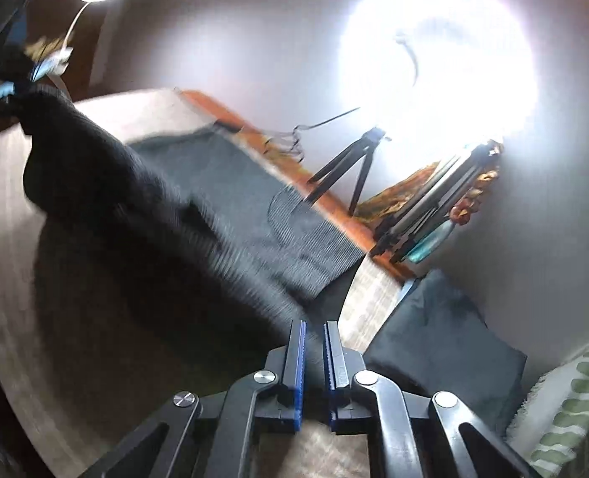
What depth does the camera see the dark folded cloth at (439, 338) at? 296 mm.
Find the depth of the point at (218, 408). 64 mm.
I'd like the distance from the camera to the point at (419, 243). 419 mm.
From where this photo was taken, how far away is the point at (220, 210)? 321 mm.
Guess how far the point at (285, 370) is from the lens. 80 mm.
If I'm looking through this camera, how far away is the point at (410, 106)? 316 mm.
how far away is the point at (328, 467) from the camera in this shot 189 mm.
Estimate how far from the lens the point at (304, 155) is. 520 mm.
